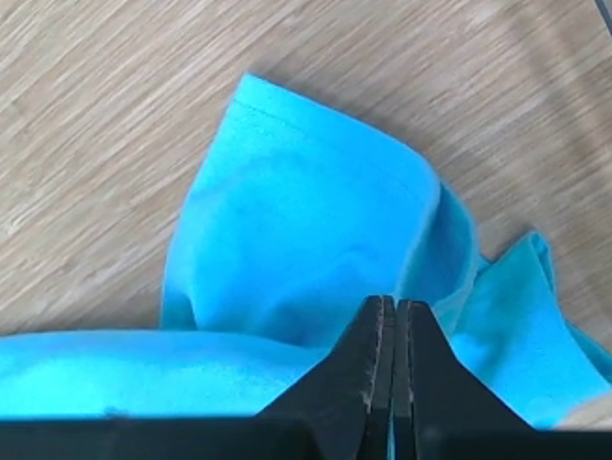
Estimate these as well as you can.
- Measure the straight-line distance from the spot at x=588, y=358 to the spot at x=519, y=34. Give it in cm. Leave out the unit.
= 10.7
- Report the depth value at the spot at x=519, y=34. Give it in cm. Leave out the unit.
= 23.6
- Say the depth of the spot at x=36, y=272. Give it in cm. Leave out the unit.
= 33.3
